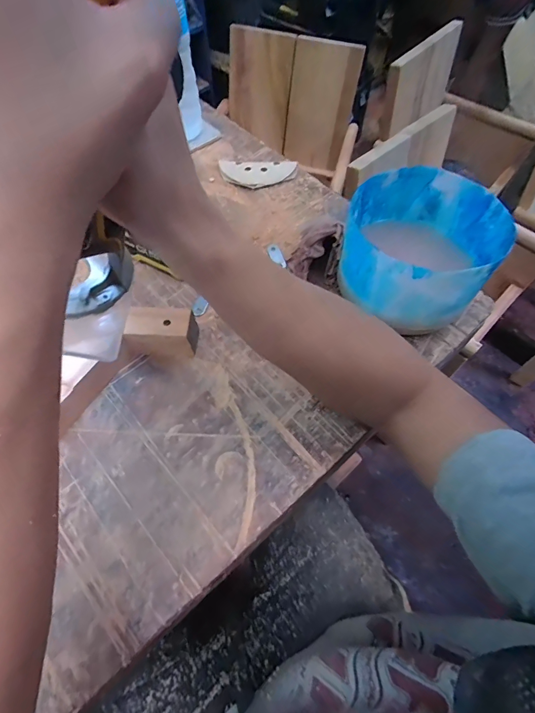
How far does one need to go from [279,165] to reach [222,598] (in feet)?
2.18

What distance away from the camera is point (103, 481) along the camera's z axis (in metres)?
0.36

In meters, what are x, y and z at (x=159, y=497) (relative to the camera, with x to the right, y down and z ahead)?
(-0.100, 0.130, 0.351)

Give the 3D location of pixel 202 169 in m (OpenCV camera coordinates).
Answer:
(-0.104, -0.300, 0.606)

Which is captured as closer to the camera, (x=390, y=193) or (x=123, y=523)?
(x=123, y=523)

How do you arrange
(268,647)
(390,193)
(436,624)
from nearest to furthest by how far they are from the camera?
(390,193), (268,647), (436,624)

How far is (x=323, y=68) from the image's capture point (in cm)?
117.8

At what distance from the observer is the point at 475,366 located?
4.943ft

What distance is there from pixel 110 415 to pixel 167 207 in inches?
10.61

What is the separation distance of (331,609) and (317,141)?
1.38 metres

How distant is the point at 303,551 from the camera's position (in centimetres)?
58.0

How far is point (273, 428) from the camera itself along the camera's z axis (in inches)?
15.17

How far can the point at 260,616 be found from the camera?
53.9 centimetres

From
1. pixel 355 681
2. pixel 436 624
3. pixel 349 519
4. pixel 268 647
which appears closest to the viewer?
pixel 355 681

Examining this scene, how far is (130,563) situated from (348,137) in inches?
52.44

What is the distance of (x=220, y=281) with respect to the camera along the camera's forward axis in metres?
0.23

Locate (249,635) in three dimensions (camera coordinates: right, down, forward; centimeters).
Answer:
(-2.5, 38.4, 52.5)

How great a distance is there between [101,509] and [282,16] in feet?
6.82

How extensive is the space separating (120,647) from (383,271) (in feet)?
1.26

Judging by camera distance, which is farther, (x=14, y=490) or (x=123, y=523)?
(x=123, y=523)

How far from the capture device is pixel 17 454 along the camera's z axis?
13.8 centimetres

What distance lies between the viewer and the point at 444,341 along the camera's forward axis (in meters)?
0.44

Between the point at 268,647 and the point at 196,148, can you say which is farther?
the point at 196,148
